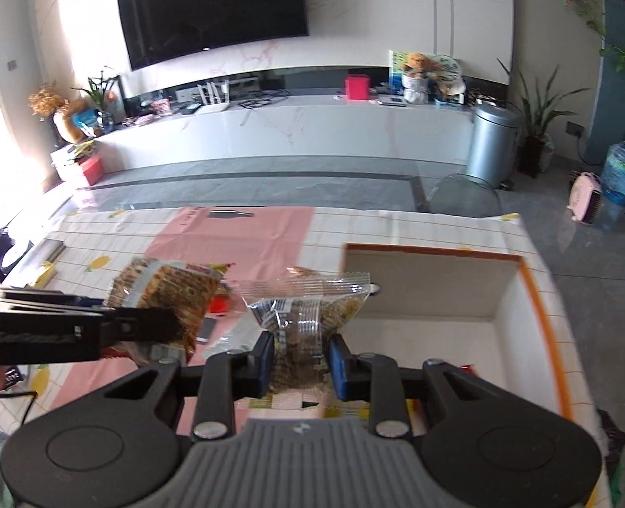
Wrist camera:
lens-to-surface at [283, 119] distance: 5.3 feet
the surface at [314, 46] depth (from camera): 4.9 feet
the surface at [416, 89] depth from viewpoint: 4.9 feet
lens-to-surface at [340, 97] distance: 5.4 feet
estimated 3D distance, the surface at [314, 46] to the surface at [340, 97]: 1.2 feet
